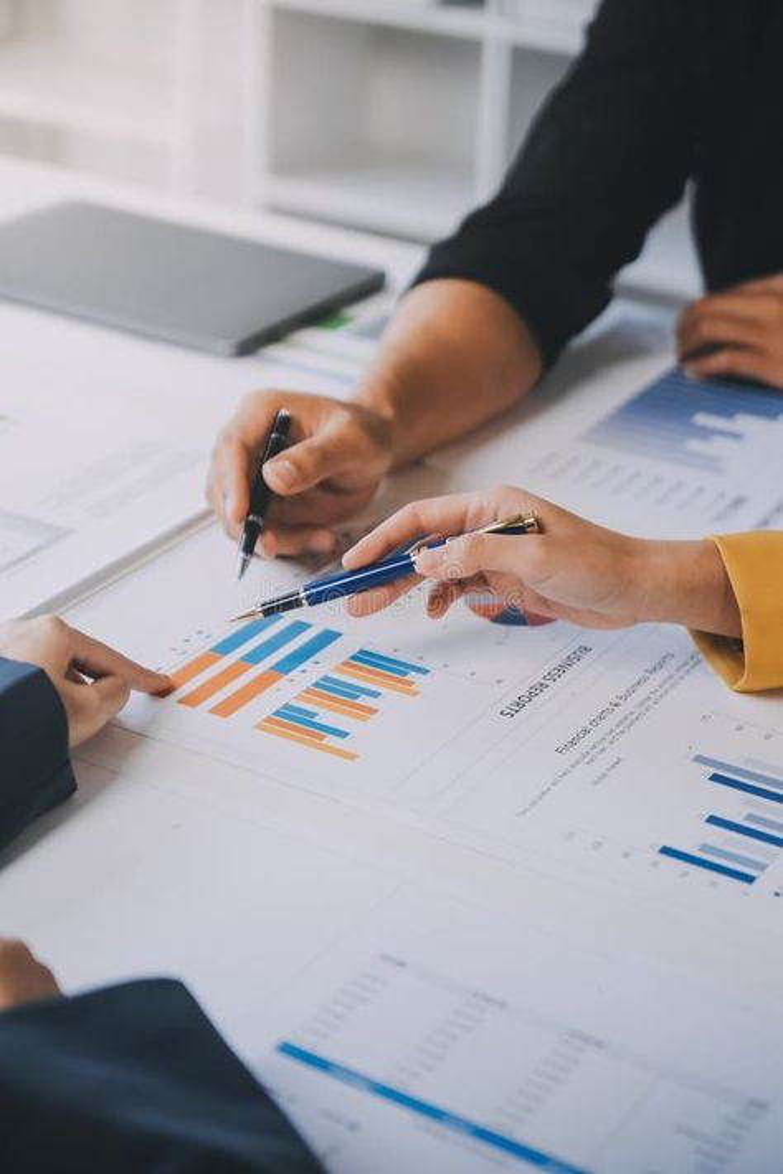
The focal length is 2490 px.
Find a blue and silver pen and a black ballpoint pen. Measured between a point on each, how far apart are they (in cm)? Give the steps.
Blue and silver pen: pixel (374, 573), depth: about 108.2 cm
Black ballpoint pen: pixel (261, 491), depth: about 115.0 cm
Offset across the image: about 6.5 cm
Depth offset = 115.0 - 108.2 = 6.8 cm
Distance = sqrt(offset across the image^2 + depth offset^2) = sqrt(6.5^2 + 6.8^2) = 9.4 cm
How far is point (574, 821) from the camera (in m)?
0.971
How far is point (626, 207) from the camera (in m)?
1.447
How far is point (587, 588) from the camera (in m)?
1.072
